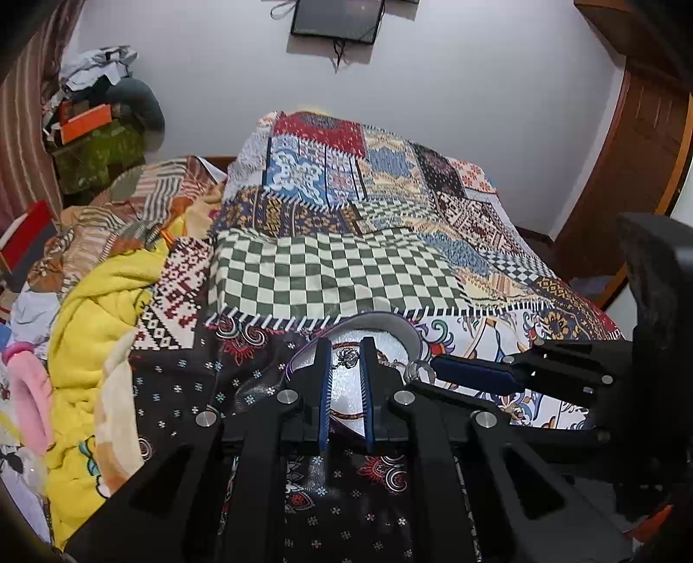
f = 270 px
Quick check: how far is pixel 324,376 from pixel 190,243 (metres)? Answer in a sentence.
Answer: The direct distance between pixel 324,376 and pixel 190,243 works out to 0.274 m.
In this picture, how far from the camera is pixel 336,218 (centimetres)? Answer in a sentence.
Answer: From the viewpoint of this photo, pixel 336,218 is 45.2 cm away.
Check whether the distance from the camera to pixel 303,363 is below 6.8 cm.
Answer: no
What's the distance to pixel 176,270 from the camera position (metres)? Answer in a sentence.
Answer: From where the picture was taken, pixel 176,270 is about 0.244 m away.
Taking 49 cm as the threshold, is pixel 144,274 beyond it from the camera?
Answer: no
